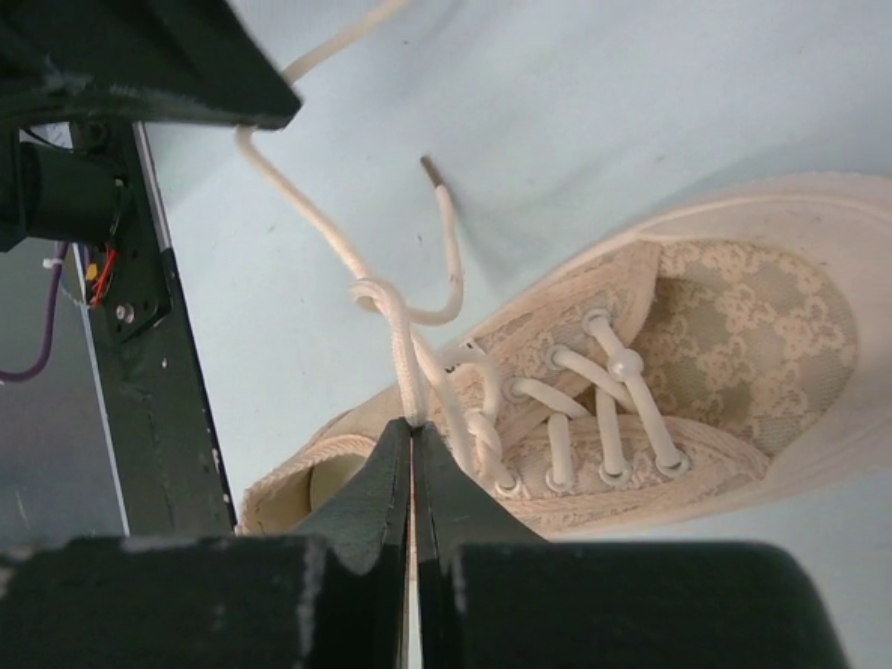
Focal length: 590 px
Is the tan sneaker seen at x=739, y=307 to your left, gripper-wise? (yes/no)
no

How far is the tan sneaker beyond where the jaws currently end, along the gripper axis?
3.4 centimetres

